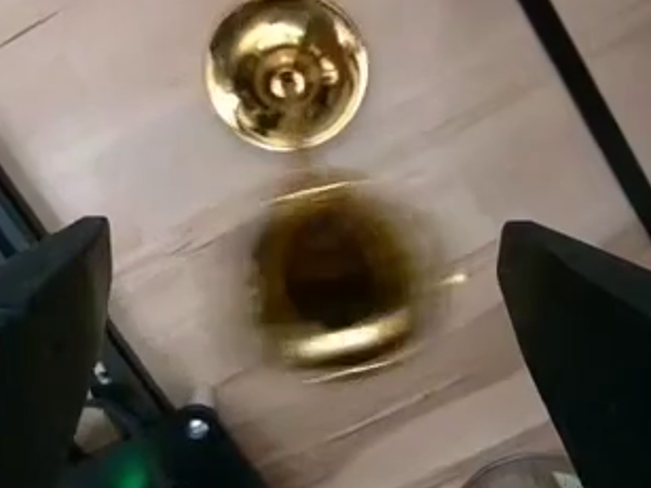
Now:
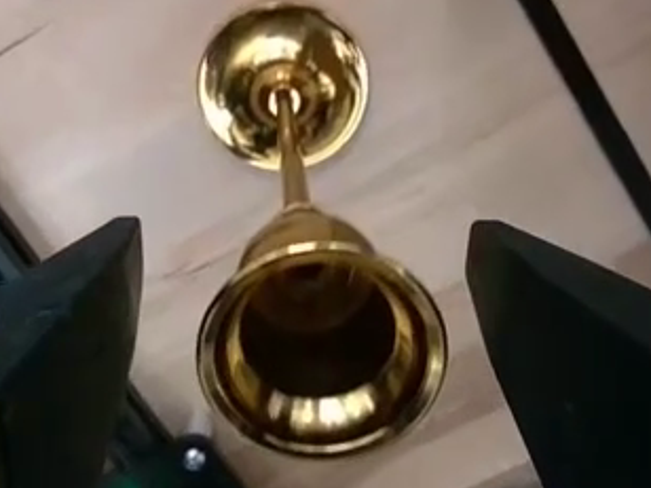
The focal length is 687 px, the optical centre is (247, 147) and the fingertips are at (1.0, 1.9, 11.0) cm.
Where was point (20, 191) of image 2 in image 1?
[32, 170]
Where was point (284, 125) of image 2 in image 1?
[287, 108]
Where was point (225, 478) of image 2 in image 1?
[228, 448]
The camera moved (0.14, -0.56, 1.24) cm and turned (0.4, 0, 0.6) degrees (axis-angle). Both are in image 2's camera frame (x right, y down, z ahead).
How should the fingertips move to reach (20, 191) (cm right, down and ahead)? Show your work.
Same point in image 1: (32, 170)
Lens distortion: small
With the camera's turn undone = (32, 170) rotated by (-0.4, 0, -0.6) degrees = (32, 177)
Parallax in y = 177 − 191 = -14 px
Pixels from centre = 177 − 147 = 30 px
Depth = (focal length × move down − pixels from centre × move ahead) / parallax = (687 × (-0.56) − 30 × 1.24) / (-14) = (-384.72 − 37.2) / (-14) = -421.92 / (-14) = 30.1 cm
Right of the camera = (x − centre x) × depth / focal length = (20 − 247) × 30.1 / 687 = -9.9 cm
Down from the camera = (y − centre y) × depth / focal length = (191 − 147) × 30.1 / 687 = 1.9 cm
Offset = (right, down, depth) − fingertips = (-9.9, 1.9, 30.1) − (1.0, 1.9, 11.0) = (-10.9, 0.0, 19.1) cm
Between the fingers? no
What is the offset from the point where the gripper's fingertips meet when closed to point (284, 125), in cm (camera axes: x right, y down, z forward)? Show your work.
Same point in image 1: (287, 108)
Lens distortion: small
With the camera's turn undone = (287, 108) rotated by (-0.4, 0, -0.6) degrees = (287, 112)
Parallax in y = 112 − 125 = -13 px
Pixels from centre = 112 − 147 = -35 px
Depth = (focal length × move down − pixels from centre × move ahead) / parallax = (687 × (-0.56) − (-35) × 1.24) / (-13) = (-384.72 − (-43.4)) / (-13) = -341.32 / (-13) = 26.3 cm
Right of the camera = (x − centre x) × depth / focal length = (284 − 247) × 26.3 / 687 = 1.4 cm
Down from the camera = (y − centre y) × depth / focal length = (125 − 147) × 26.3 / 687 = -0.8 cm
Offset = (right, down, depth) − fingertips = (1.4, -0.8, 26.3) − (1.0, 1.9, 11.0) = (0.4, -2.7, 15.3) cm
Between the fingers? no
